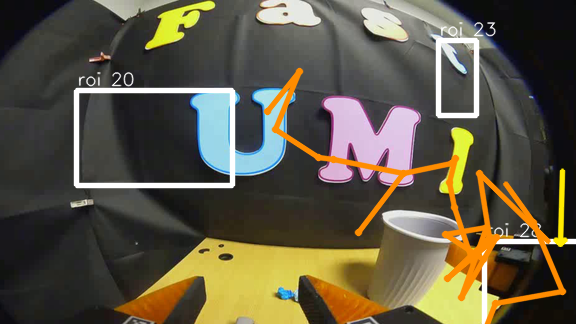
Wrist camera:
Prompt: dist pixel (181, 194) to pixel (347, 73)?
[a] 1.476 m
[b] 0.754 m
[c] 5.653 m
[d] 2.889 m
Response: [b]

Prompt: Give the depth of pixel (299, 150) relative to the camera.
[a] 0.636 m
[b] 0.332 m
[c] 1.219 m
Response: [a]

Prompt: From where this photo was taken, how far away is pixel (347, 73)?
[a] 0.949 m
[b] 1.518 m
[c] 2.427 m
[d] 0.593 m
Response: [d]

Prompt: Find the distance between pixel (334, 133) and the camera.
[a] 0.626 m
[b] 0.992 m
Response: [a]

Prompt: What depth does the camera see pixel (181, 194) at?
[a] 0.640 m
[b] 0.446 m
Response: [a]

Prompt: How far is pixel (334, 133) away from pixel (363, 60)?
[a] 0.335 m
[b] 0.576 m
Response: [a]

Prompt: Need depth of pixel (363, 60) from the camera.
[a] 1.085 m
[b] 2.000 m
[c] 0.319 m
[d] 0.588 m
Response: [d]

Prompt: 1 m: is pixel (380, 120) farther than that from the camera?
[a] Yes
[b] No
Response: [b]

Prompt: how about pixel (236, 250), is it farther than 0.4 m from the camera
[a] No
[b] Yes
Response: [b]

